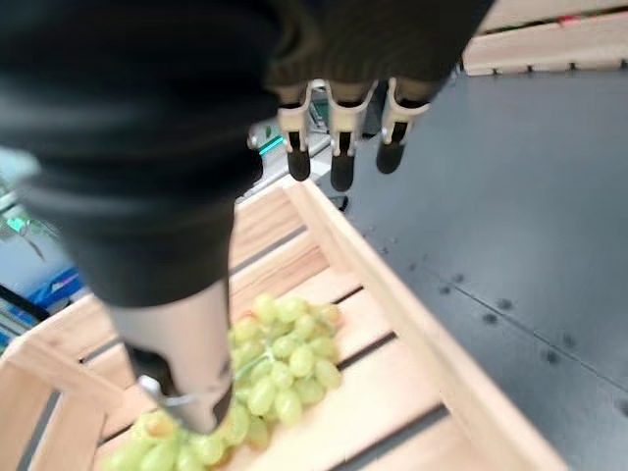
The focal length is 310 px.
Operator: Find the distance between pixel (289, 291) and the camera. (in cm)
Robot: 32.3
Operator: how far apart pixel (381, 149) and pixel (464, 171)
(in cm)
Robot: 19.6
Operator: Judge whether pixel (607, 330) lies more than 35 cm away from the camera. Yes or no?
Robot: no
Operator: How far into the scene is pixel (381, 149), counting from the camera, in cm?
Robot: 15.3
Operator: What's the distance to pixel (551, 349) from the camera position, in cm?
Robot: 16.1
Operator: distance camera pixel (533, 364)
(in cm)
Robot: 15.9
